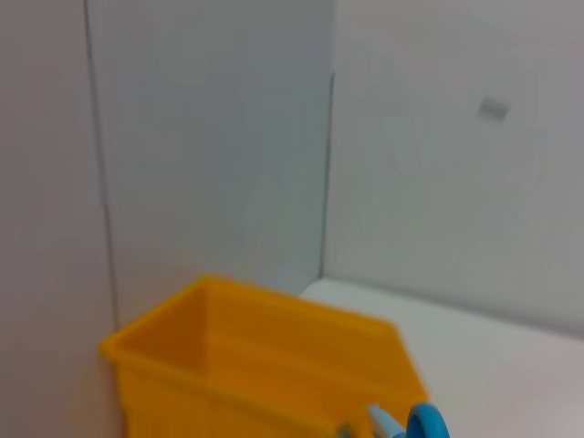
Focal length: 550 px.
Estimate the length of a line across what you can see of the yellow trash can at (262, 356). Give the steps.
Real size ~ 23.6 cm
Opposite edges: (103, 356), (408, 356)
Size in pixels = 408 - 103 = 305 px
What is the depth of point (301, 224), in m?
0.71
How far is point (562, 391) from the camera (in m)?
0.57
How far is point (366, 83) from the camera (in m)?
0.69
